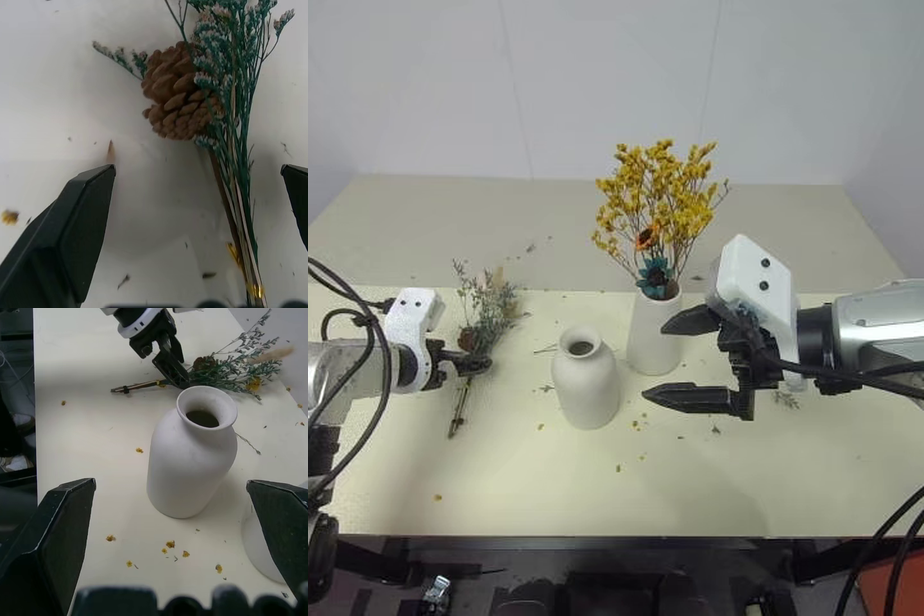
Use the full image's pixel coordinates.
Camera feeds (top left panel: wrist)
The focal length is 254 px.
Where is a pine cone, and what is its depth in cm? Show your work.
Pixel: (177, 89)
Edge pixels: (143, 112), (193, 82)
Apparent span = sqrt((193 - 143)^2 + (112 - 82)^2) = 58 px
Actual span: about 2.4 cm
Distance from the camera = focal length * actual span / apparent span = 254 * 2.4 / 58 = 10.5 cm
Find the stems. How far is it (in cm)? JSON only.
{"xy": [230, 193], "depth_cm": 10.7}
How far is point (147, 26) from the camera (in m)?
0.13
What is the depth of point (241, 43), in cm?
10.4
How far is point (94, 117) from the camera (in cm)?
11.7
